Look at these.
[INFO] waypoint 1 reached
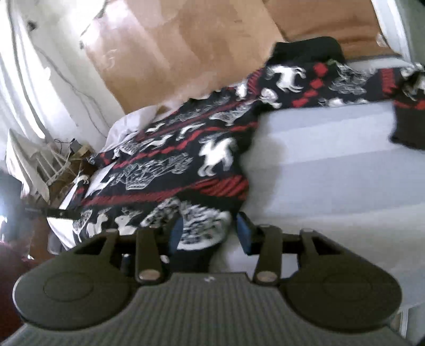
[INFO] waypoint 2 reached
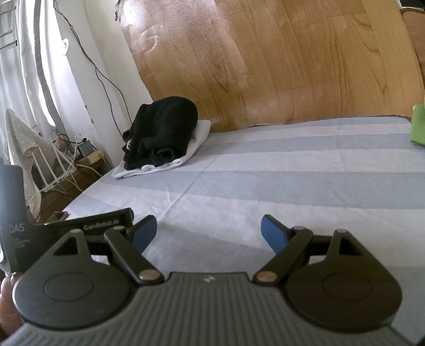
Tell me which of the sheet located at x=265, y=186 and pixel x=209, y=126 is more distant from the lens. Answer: pixel x=209, y=126
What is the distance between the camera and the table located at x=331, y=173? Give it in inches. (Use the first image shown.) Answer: 6.2
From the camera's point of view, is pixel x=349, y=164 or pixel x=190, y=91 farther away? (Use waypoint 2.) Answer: pixel x=190, y=91
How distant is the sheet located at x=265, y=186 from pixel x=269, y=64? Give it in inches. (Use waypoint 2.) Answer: 12.1
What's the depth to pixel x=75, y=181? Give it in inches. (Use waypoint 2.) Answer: 24.8
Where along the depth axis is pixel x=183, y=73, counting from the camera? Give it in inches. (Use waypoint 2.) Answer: 20.5
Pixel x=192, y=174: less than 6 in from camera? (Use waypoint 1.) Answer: nope
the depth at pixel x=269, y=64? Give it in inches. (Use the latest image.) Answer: 15.2
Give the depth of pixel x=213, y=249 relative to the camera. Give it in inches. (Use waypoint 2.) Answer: 7.0
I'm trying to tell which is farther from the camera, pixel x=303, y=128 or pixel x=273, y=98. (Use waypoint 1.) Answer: pixel x=273, y=98
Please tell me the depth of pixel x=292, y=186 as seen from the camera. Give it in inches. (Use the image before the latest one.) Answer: 6.8
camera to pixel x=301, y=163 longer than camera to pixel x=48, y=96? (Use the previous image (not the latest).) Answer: nope
